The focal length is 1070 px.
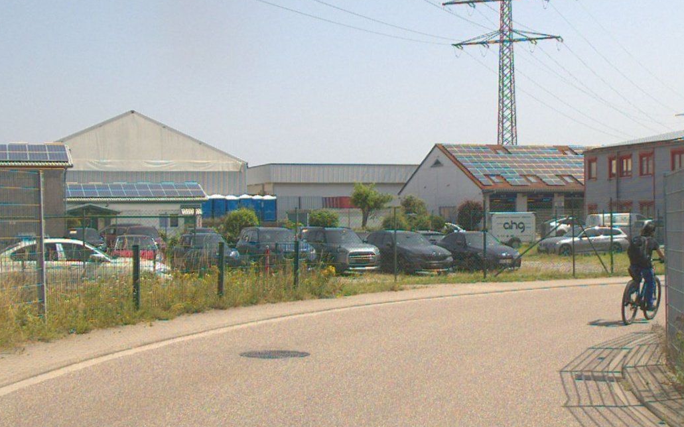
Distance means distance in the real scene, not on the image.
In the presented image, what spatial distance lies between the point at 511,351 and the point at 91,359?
204 inches

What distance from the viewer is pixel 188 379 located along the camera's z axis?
1084 cm

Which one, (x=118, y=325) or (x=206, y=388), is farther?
(x=118, y=325)

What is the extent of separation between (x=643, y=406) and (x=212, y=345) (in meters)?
6.17

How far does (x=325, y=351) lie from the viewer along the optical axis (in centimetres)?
1335

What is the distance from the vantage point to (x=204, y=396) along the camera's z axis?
32.2 feet

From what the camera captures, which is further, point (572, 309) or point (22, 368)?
point (572, 309)

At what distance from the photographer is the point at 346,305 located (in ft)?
65.1

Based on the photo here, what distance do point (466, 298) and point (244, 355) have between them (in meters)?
10.2

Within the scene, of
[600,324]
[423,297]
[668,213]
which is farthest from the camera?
[423,297]

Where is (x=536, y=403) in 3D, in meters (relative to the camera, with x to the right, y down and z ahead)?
(1.74, 1.63, 9.54)

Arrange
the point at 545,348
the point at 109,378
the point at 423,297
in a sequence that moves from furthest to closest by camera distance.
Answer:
the point at 423,297 > the point at 545,348 > the point at 109,378

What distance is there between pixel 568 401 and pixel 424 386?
4.92 feet

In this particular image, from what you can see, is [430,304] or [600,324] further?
[430,304]

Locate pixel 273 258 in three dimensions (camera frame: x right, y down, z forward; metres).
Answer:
(-1.41, 0.87, 22.11)

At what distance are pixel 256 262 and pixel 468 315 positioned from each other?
208 inches

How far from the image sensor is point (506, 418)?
341 inches

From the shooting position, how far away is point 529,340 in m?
14.9

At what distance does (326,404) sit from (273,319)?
802 cm

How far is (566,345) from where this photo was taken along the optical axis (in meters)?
14.3

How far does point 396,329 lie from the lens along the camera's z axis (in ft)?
53.0

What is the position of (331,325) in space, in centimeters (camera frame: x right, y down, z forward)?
(-16, 165, 1649)

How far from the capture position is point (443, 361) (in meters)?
12.5
